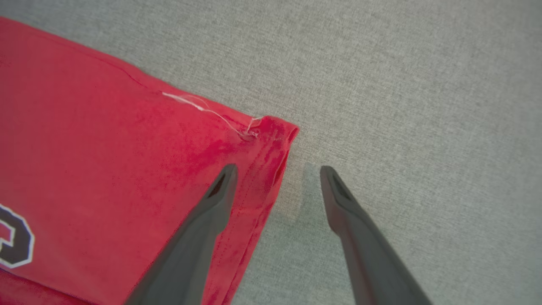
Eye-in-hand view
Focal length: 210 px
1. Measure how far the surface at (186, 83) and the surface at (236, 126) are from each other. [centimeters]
About 4.5 cm
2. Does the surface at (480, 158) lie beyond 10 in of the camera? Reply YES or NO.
NO
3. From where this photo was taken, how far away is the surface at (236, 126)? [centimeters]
About 13.7 cm
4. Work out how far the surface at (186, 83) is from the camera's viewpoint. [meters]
About 0.139 m
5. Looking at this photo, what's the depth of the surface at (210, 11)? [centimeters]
About 14.1 cm
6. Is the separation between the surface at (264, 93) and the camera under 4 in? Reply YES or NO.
NO
